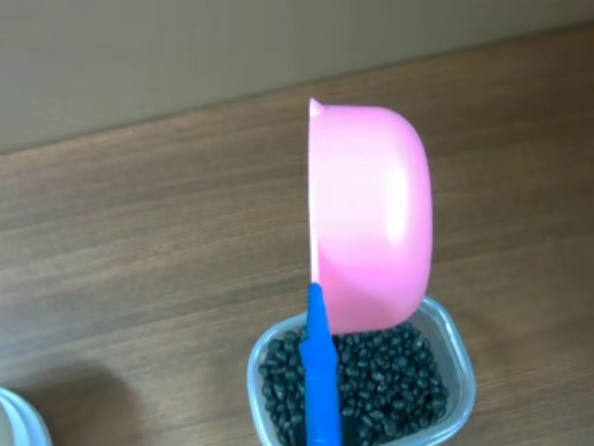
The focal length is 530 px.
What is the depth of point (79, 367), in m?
0.460
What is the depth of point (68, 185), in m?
0.535
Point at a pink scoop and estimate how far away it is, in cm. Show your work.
Location: (365, 159)
Opposite edges: (370, 107), (370, 330)
Size in pixels = 330 − 107 = 223 px
True size ≈ 6.2 cm
Distance = focal length × true size / size in pixels = 530 × 6.2 / 223 = 14.7 cm
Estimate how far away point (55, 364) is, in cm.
46.1
